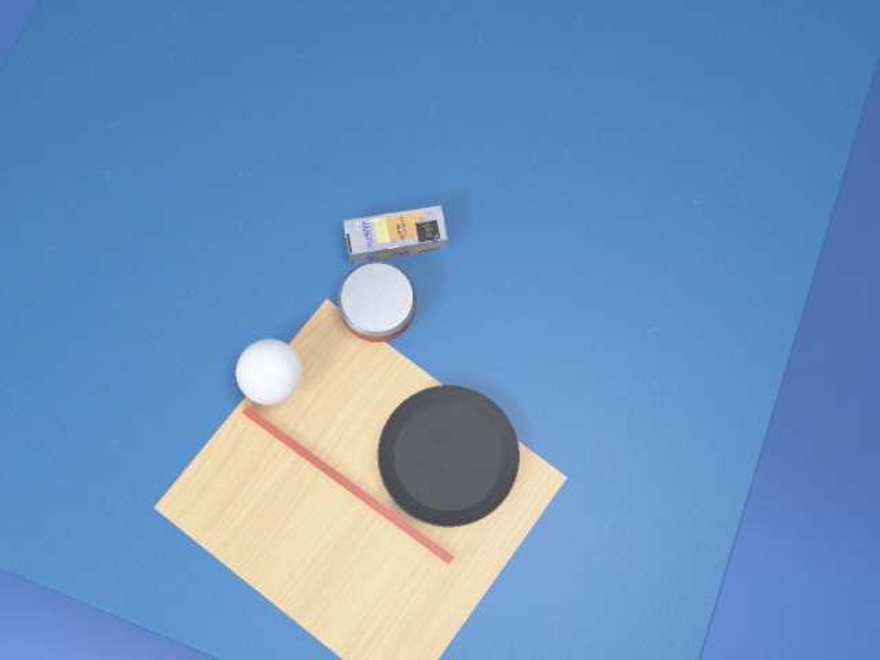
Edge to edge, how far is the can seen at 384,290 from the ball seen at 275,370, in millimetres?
62
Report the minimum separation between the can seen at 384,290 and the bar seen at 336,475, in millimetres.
130
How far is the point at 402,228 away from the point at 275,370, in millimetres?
215
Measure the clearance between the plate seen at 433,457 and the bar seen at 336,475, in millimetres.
11
